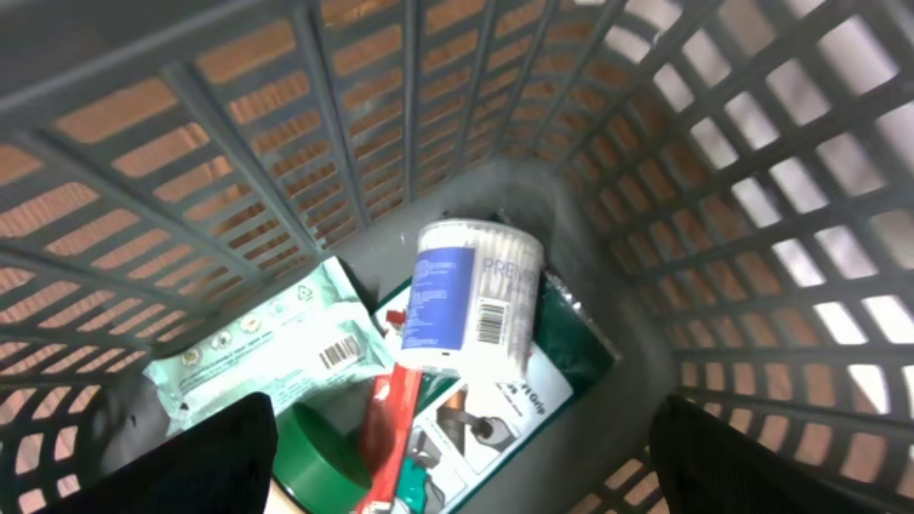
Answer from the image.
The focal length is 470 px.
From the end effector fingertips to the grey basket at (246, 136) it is 118 mm.
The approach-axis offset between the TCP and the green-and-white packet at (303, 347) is 162 mm.
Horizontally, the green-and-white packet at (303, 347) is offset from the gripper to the left.
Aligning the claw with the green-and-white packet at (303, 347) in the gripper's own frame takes 97 mm to the left and 105 mm down.
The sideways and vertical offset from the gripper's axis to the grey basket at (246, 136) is 71 mm to the left and 40 mm up.
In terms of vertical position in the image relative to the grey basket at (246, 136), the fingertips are further down.
